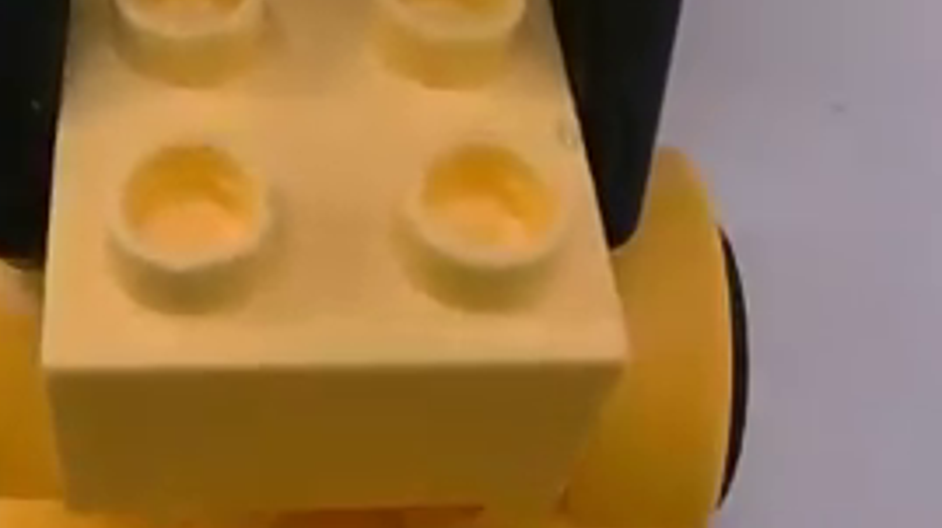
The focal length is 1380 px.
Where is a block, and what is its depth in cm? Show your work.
Pixel: (334, 295)
Edge pixels: (54, 209), (597, 209)
Span in pixels = 597 - 54 = 543 px
Actual span ≈ 3.4 cm
Distance from the camera = focal length × actual span / span in pixels = 1380 × 3.4 / 543 = 8.6 cm
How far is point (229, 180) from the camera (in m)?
0.086
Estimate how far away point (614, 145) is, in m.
0.094
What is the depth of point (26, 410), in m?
0.103
